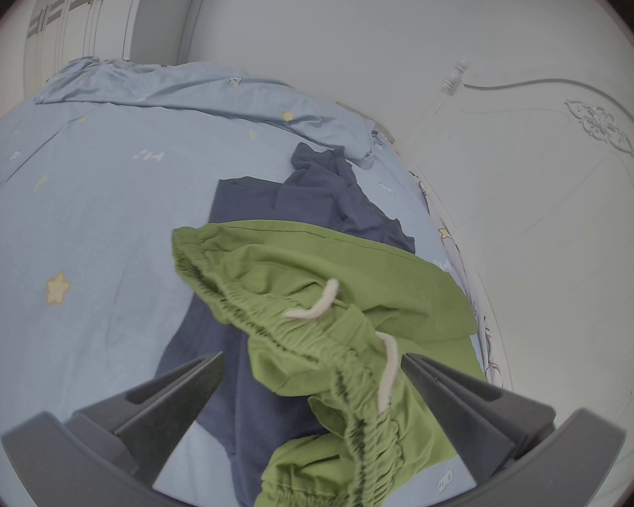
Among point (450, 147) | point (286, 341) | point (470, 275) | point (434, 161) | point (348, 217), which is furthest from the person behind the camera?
point (434, 161)

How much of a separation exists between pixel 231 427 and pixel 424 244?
0.471 metres

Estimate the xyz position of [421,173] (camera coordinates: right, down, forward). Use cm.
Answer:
(41.5, -31.7, 69.0)

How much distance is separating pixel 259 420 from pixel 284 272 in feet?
0.411

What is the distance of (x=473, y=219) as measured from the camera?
0.458 m

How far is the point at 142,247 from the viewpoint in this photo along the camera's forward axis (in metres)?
0.159

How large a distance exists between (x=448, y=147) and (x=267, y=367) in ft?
2.721

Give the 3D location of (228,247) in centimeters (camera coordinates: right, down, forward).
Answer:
(-8.6, -0.6, 17.8)

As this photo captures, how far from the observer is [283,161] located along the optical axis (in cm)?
36.0

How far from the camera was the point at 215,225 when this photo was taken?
0.174m

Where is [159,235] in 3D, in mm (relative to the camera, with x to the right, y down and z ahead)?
(-172, -22, 175)

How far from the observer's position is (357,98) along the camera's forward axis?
43.74 inches

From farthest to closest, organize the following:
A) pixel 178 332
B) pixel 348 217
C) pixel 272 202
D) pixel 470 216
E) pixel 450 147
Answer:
pixel 450 147
pixel 470 216
pixel 348 217
pixel 272 202
pixel 178 332

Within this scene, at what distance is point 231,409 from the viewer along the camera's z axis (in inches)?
4.45

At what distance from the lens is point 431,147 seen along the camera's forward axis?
0.659 metres

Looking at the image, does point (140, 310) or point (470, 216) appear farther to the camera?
point (470, 216)

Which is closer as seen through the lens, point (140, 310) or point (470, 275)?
point (140, 310)

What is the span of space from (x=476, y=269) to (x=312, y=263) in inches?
18.57

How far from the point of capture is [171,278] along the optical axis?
0.522 ft

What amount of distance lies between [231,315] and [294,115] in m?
0.523

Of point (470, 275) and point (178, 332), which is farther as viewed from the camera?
point (470, 275)

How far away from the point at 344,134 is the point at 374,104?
1.015m

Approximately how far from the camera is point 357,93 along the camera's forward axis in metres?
1.083
